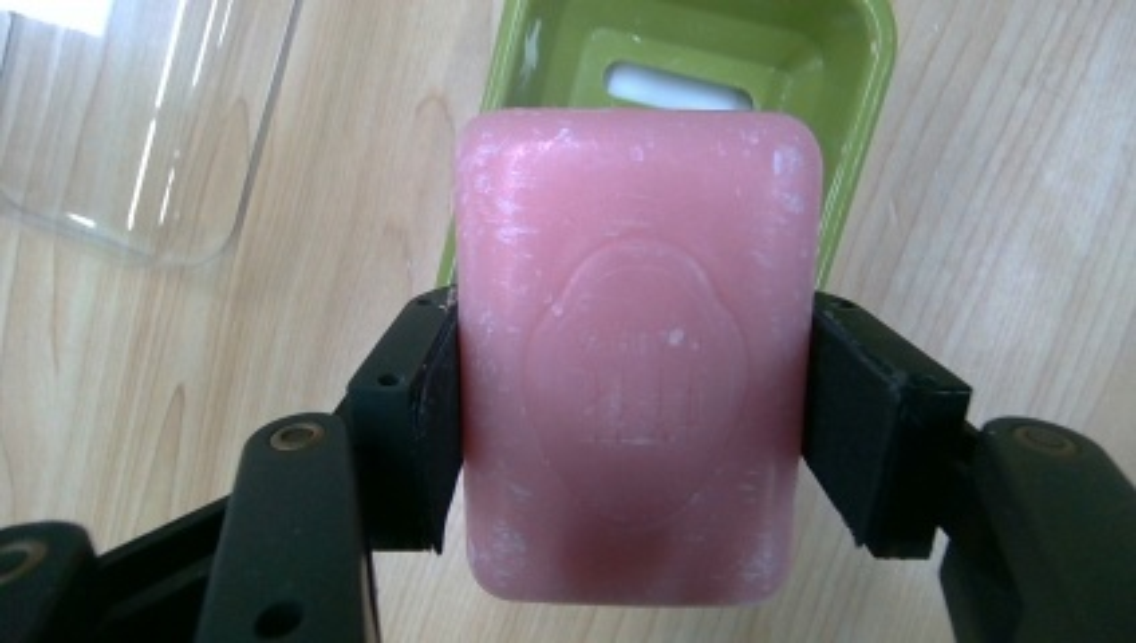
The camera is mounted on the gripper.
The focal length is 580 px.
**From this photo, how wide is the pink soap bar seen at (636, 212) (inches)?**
1.9 inches.

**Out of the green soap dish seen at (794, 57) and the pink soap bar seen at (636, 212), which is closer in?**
The pink soap bar.

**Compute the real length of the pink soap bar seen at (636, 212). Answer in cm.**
7.0 centimeters.

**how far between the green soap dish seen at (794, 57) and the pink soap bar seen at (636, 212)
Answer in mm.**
106 millimeters.

